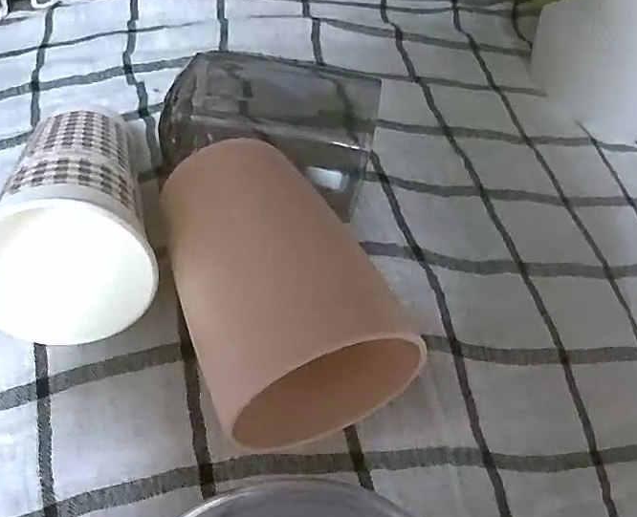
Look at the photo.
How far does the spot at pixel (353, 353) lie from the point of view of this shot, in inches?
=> 8.6 inches
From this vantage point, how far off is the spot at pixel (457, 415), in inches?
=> 9.3 inches
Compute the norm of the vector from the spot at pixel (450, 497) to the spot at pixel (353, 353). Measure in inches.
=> 2.7 inches
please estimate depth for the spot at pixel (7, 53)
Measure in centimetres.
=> 34.7 centimetres
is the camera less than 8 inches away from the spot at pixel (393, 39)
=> Nope
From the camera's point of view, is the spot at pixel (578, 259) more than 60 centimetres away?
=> Nope
